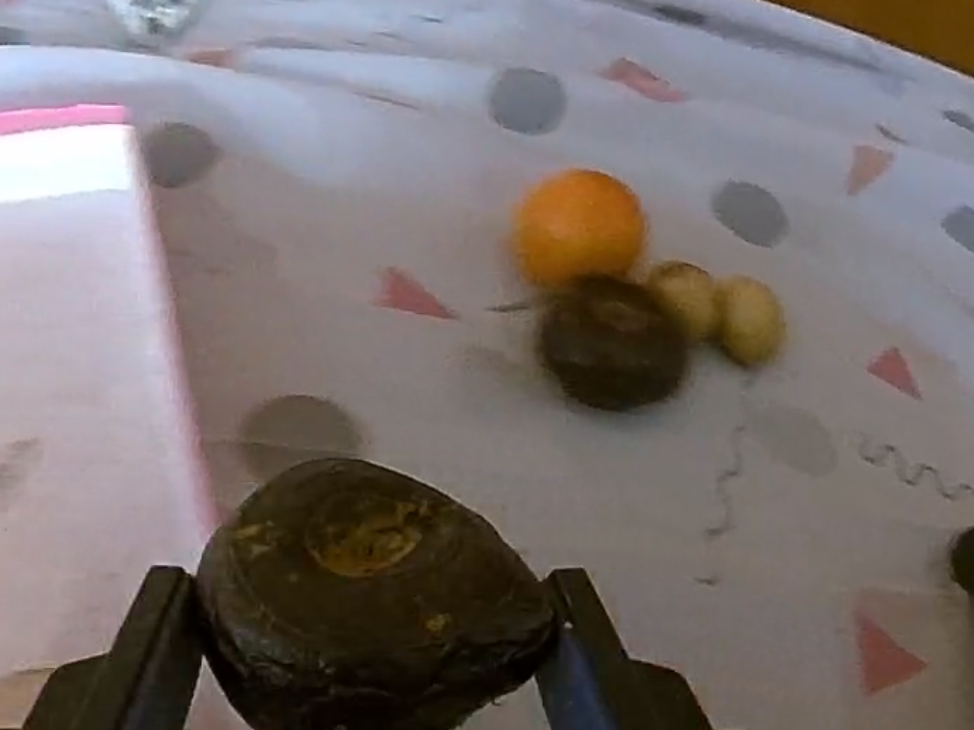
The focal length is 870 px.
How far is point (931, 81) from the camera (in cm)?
42.4
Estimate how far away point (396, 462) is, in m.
0.209
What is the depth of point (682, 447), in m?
0.230
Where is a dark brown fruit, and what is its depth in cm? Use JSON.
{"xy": [367, 606], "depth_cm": 10.1}
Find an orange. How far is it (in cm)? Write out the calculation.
Pixel: (578, 224)
Endpoints: (513, 235), (643, 216)
Size in the image = sqrt((643 - 513)^2 + (235 - 216)^2) = 131 px
Real size: about 4.0 cm
Distance = focal length * real size / size in the image = 870 * 4.0 / 131 = 26.6 cm
